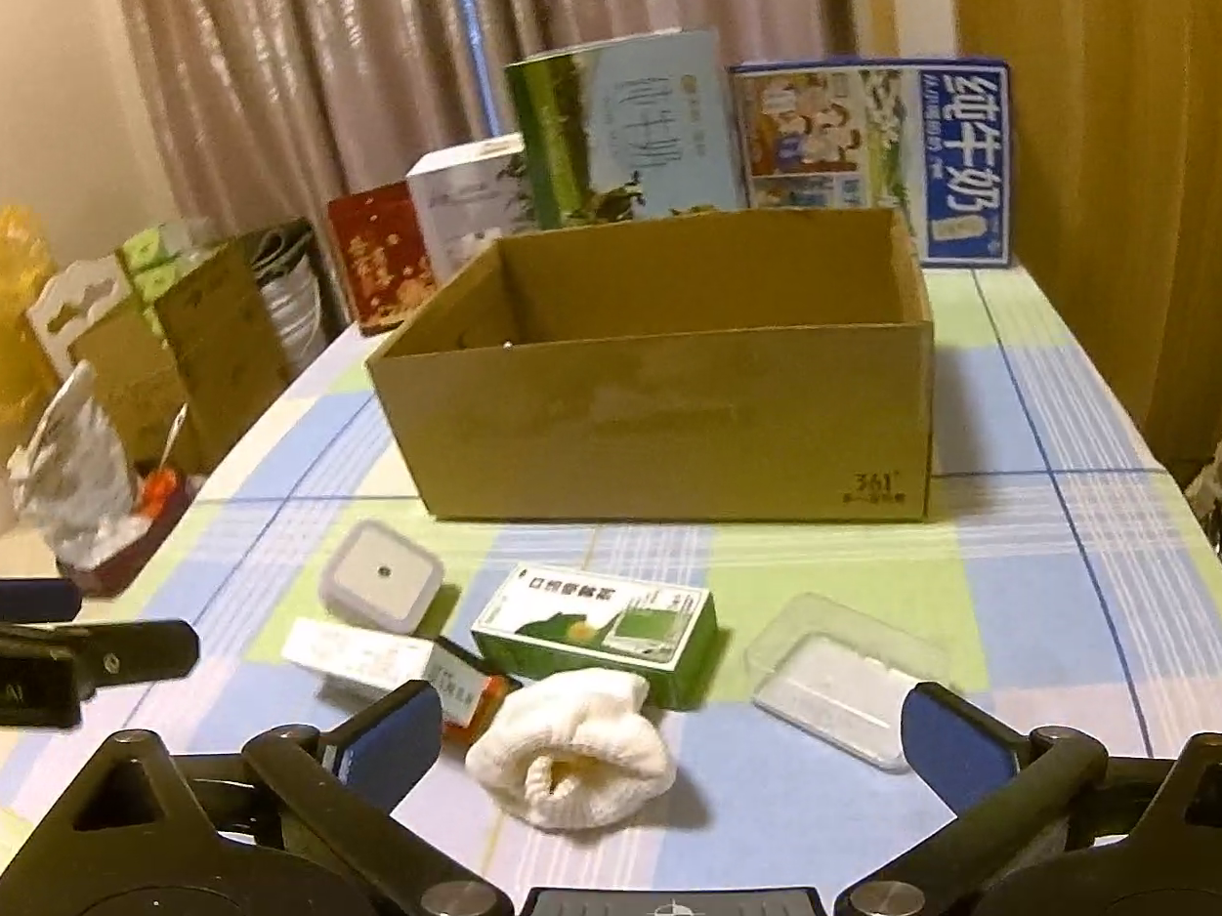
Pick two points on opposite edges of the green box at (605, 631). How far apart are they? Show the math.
Physical span: about 12.0 cm
Endpoints: (487, 605), (710, 654)
Apparent span = sqrt((710 - 487)^2 + (654 - 605)^2) = 228 px
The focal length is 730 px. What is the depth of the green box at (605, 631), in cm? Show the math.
Distance from the camera = focal length * physical span / apparent span = 730 * 12.0 / 228 = 38.4 cm
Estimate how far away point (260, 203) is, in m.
1.643
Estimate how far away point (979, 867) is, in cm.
6.1
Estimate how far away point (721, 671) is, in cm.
36.1
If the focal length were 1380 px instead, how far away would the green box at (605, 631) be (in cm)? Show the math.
Distance from the camera = focal length * physical span / apparent span = 1380 * 12.0 / 228 = 72.6 cm
